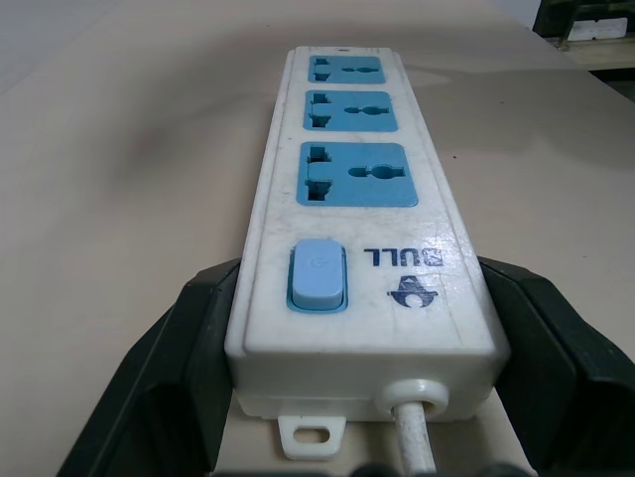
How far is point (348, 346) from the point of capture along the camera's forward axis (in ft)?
0.241

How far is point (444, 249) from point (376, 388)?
0.115ft

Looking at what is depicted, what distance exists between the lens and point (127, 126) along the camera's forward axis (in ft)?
0.659

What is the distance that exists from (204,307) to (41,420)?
0.212 feet

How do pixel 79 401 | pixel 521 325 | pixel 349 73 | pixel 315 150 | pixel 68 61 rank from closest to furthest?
1. pixel 521 325
2. pixel 79 401
3. pixel 315 150
4. pixel 349 73
5. pixel 68 61

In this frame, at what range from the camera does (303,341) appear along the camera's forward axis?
7.4 centimetres

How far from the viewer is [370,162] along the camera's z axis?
11.7 cm

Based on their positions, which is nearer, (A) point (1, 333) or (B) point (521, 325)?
(B) point (521, 325)

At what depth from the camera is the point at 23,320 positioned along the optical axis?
0.386ft

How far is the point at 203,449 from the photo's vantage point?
0.219 ft

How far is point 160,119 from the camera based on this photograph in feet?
0.671

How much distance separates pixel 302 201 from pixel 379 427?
59mm

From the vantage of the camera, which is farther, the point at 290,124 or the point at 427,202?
the point at 290,124

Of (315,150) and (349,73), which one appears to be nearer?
(315,150)

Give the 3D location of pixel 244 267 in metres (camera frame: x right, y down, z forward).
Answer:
(-0.016, 0.006, 0.088)

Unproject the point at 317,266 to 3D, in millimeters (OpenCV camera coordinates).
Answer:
(0, 6, 82)

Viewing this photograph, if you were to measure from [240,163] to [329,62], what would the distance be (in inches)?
2.47

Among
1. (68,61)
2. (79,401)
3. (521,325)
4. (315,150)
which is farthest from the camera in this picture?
(68,61)

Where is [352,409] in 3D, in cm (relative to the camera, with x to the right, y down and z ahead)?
(0.8, 3.8, 8.7)

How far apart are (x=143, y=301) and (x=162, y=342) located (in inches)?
2.55

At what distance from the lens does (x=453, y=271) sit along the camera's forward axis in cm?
8.7

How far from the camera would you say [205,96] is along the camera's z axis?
22.1 cm

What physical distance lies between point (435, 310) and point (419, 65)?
21.5 centimetres
